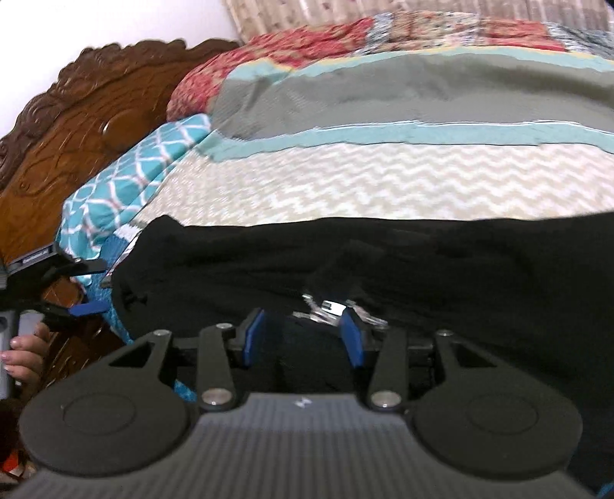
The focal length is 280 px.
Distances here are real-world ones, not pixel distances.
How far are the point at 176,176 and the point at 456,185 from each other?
2.234 ft

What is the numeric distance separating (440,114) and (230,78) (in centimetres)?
69.1

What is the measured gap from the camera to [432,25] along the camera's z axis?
0.70 meters

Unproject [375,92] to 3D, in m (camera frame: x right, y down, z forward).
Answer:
(0.184, -0.377, 0.611)

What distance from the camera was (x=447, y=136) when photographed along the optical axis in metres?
0.44

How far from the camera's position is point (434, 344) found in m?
0.08

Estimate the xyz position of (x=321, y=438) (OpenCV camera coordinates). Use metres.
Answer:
(0.004, 0.036, 0.045)

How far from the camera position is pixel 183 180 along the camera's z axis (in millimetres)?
715

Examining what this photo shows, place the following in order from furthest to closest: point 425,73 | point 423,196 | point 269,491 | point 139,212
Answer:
point 139,212 > point 425,73 > point 423,196 > point 269,491

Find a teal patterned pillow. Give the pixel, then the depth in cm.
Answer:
(123, 180), 65.5 cm

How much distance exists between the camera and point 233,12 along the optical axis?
117.4 cm

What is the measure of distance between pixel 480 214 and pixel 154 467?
35.2 centimetres

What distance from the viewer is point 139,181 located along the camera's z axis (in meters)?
0.66

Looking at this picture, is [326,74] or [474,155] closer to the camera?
[474,155]

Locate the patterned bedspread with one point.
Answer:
(345, 180)

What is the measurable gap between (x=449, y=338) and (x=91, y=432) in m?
0.10

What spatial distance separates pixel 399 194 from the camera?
0.37 metres

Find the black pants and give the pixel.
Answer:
(384, 265)

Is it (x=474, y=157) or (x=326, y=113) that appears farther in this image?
(x=326, y=113)

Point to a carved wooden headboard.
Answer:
(77, 127)

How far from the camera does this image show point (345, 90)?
65.9cm
